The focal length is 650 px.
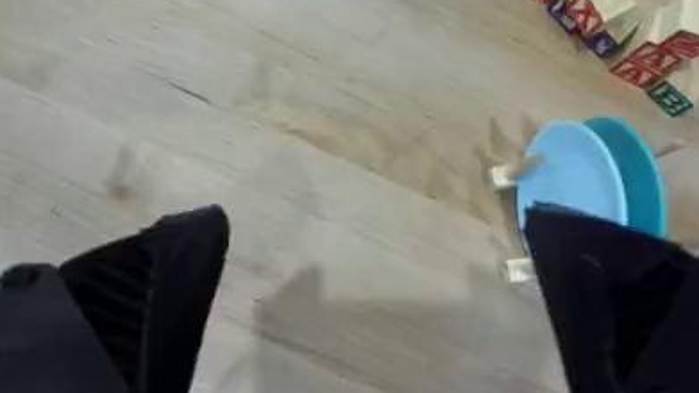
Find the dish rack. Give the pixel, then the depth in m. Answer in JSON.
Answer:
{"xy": [510, 181], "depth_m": 0.462}

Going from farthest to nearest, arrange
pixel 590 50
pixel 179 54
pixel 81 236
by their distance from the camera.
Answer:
1. pixel 590 50
2. pixel 179 54
3. pixel 81 236

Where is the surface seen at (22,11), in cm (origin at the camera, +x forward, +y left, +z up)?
(47.1, 23.3, 13.3)

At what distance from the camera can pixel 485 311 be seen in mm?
464

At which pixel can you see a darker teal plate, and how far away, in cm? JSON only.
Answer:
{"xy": [635, 167], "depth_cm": 38.0}

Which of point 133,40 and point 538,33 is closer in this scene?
point 133,40

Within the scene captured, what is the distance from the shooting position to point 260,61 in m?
0.481

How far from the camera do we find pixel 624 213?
1.190 feet

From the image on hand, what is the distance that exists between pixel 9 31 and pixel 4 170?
10.1 centimetres

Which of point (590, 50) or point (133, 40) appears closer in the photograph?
point (133, 40)

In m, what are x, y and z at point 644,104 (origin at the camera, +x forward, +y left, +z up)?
(0.504, -0.232, 0.073)

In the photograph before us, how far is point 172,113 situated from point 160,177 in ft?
0.155

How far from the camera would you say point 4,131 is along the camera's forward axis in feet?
1.491

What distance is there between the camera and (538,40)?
0.505 metres

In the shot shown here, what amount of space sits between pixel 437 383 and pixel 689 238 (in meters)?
0.222

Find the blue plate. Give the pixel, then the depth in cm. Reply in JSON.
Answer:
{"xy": [576, 183], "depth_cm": 40.3}

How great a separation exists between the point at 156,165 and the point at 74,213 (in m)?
0.062

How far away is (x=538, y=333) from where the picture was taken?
1.524 ft

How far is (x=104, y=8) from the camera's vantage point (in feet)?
1.565

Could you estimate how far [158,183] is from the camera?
458 mm
